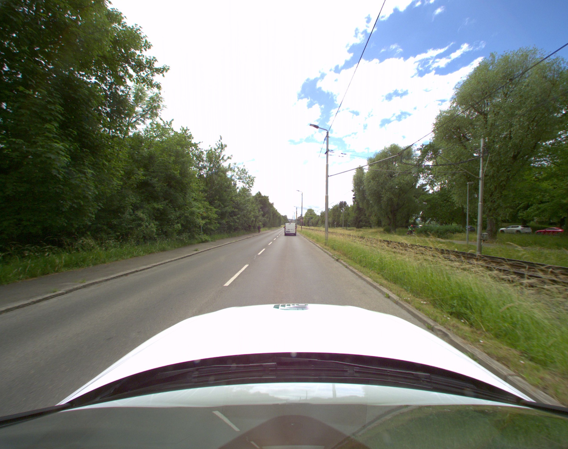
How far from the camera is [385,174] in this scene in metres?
39.4

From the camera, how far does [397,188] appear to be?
3926 centimetres

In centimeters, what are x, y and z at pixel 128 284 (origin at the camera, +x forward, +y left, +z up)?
(568, 425, -162)

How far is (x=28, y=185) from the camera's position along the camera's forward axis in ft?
20.4

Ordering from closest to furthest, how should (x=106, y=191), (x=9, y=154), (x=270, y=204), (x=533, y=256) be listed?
(x=9, y=154)
(x=106, y=191)
(x=533, y=256)
(x=270, y=204)

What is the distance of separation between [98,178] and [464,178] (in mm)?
28754

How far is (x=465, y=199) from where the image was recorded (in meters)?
23.2

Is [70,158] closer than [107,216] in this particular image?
Yes

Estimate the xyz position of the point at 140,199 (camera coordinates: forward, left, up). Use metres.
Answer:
(11.97, 8.29, 1.32)

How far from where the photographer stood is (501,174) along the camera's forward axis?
19436mm

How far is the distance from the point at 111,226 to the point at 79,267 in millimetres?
4709

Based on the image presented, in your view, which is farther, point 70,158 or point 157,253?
point 157,253

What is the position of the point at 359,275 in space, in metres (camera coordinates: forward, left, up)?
(6.22, -2.11, -1.50)

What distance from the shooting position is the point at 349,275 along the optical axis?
6.43 meters

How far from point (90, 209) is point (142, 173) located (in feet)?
14.5

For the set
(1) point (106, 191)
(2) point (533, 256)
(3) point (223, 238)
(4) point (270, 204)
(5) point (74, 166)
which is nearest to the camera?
(5) point (74, 166)

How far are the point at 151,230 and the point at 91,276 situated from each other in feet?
17.5

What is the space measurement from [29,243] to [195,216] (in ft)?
27.9

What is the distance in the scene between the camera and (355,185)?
47.0 meters

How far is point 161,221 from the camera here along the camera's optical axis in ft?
44.2

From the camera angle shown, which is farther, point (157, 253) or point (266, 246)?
point (266, 246)

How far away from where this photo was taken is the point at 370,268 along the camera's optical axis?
6.79 metres

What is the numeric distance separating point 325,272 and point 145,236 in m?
9.93
